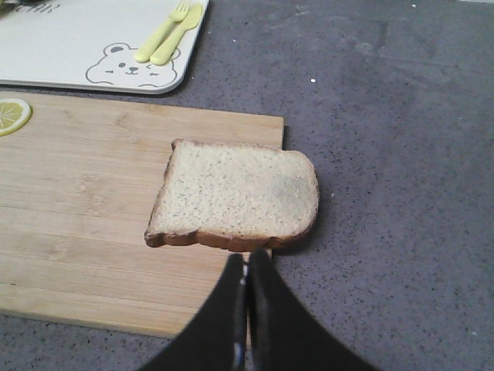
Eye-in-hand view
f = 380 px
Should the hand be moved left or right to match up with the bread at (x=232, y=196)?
Left.
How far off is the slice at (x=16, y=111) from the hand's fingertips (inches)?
15.6 inches.
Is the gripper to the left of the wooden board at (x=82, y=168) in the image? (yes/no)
No.
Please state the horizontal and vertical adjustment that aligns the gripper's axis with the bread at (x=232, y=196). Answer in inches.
Left by 0.6 inches / down by 2.3 inches.
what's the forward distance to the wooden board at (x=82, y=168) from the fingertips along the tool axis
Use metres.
0.248 metres.
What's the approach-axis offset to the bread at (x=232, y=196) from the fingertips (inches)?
7.9 inches.
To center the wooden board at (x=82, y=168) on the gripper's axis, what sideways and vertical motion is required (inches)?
Left by 6.3 inches / down by 2.0 inches.
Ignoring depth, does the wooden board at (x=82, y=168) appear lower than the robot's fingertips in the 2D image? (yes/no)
No.
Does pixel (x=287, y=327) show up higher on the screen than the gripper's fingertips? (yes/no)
No.
